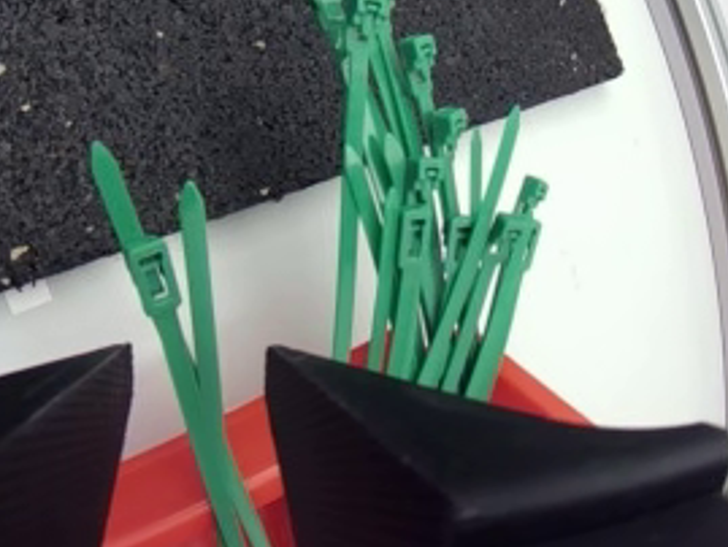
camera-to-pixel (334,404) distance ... 7.5 cm
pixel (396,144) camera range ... 14.7 cm
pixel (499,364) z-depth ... 17.4 cm
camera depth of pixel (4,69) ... 16.5 cm
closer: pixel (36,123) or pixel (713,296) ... pixel (36,123)
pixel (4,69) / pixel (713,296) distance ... 43.8 cm
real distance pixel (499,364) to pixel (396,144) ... 7.0 cm
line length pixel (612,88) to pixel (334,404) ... 31.6 cm
